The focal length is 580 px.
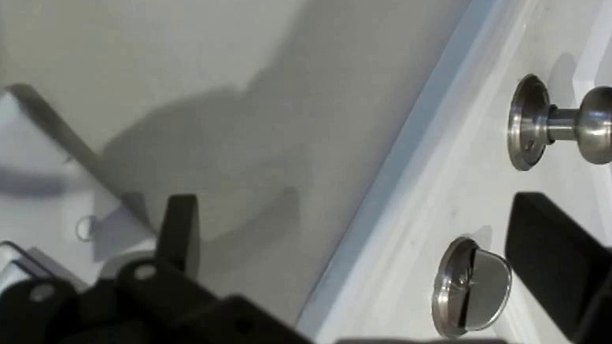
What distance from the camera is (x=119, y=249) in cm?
16.1

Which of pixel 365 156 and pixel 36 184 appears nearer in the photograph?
pixel 36 184

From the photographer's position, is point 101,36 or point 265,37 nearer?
point 101,36

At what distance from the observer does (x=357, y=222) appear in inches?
10.18

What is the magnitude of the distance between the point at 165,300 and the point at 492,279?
0.956ft

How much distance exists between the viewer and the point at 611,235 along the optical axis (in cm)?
67.6

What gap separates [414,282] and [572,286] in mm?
188

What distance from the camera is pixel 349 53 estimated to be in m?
0.246

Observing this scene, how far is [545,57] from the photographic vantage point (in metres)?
0.454

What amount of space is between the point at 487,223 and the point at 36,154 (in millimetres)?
322

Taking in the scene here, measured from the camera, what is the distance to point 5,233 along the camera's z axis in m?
0.135

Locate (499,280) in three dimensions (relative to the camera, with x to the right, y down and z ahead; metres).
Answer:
(0.114, 0.065, 0.358)

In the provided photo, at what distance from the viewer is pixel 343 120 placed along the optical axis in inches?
9.76

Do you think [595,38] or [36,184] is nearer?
[36,184]

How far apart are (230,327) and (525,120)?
36.4cm

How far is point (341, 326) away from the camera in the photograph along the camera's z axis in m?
0.242

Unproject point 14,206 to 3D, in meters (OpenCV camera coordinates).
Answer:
(-0.072, 0.009, 0.136)

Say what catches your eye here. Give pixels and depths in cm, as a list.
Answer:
- metal deadbolt turn (470, 288): 36.0 cm
- round door knob (601, 124): 39.0 cm
